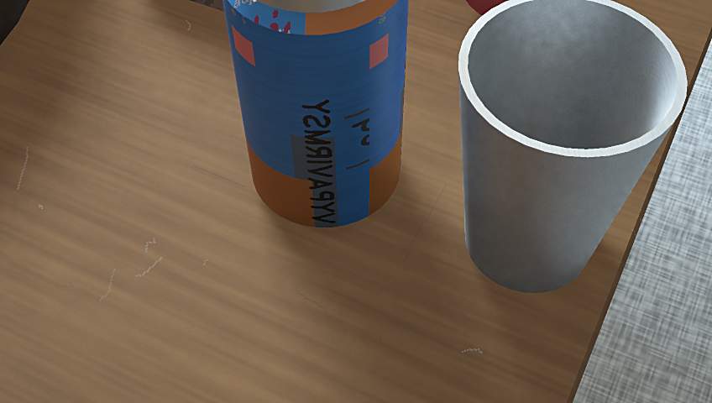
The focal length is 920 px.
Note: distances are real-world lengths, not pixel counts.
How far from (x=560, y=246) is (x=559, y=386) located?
0.175 ft

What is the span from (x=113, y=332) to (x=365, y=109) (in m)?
0.130

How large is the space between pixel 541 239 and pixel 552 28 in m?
0.074

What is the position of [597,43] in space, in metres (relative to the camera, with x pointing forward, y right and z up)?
(0.322, 0.085, 0.055)

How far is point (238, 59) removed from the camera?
1.030ft

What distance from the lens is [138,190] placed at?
1.282 feet

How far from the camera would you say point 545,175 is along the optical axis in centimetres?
28.5

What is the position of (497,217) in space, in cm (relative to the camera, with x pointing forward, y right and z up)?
(32.1, 4.9, -0.5)

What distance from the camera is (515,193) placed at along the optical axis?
301mm

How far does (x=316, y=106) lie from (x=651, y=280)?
2.855 feet

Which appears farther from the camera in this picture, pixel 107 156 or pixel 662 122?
pixel 107 156

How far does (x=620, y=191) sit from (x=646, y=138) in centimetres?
2.8

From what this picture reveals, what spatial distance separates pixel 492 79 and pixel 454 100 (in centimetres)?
8.9

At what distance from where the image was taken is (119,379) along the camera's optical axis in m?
0.340

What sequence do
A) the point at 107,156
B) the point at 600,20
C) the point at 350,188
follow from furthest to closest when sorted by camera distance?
1. the point at 107,156
2. the point at 350,188
3. the point at 600,20

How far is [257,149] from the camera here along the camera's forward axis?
1.145 feet

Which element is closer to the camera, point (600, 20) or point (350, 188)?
point (600, 20)

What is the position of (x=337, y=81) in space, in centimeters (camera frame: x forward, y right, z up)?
(30.3, -0.6, 3.9)

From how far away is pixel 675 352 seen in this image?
1037mm

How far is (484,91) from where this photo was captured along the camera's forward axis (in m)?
0.330

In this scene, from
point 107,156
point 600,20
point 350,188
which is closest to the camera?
point 600,20

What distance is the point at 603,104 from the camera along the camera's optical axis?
336mm
